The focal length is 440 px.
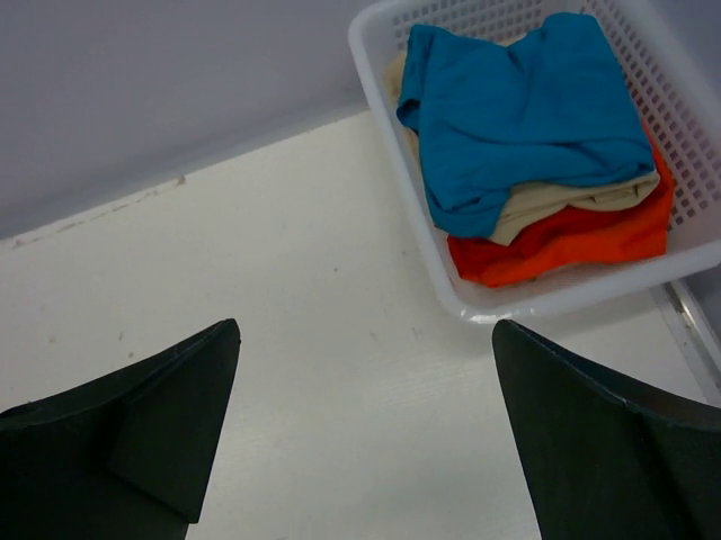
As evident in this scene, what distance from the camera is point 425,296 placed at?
17.64 inches

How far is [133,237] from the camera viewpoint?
0.54m

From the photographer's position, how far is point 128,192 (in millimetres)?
560

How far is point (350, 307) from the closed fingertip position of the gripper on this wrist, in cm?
31.0

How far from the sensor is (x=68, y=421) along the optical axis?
67 millimetres

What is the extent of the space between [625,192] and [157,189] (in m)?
0.52

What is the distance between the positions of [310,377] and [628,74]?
0.42 meters

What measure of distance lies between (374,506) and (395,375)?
0.388 feet

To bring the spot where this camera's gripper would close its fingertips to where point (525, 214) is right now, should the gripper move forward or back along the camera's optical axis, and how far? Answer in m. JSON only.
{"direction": "forward", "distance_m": 0.230}

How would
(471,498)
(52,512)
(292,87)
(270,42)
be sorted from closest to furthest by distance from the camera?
(52,512)
(471,498)
(270,42)
(292,87)

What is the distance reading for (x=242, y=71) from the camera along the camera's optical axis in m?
0.47

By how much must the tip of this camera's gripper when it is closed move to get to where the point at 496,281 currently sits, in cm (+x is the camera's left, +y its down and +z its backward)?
(-11.6, -1.4, -25.3)

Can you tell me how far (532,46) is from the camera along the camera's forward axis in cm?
41.8

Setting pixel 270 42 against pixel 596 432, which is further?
pixel 270 42

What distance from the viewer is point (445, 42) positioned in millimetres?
439

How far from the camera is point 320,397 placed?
0.43m

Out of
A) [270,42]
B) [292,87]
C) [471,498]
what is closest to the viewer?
[471,498]

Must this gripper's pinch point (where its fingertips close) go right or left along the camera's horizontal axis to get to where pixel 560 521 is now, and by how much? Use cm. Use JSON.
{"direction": "right", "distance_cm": 4.5}

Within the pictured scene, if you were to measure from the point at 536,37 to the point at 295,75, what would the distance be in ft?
0.83

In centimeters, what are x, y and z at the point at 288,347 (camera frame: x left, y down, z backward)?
(8.3, 7.2, -45.6)

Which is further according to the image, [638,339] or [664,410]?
[638,339]

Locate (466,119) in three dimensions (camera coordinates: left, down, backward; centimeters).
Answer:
(-8.9, -14.4, -40.3)

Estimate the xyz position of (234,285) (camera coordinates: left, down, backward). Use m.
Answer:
(0.149, 0.009, -0.489)

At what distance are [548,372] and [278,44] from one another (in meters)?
0.46

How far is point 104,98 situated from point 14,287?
27.5 cm

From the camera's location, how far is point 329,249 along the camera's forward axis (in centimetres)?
48.3

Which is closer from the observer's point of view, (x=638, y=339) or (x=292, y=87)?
(x=638, y=339)
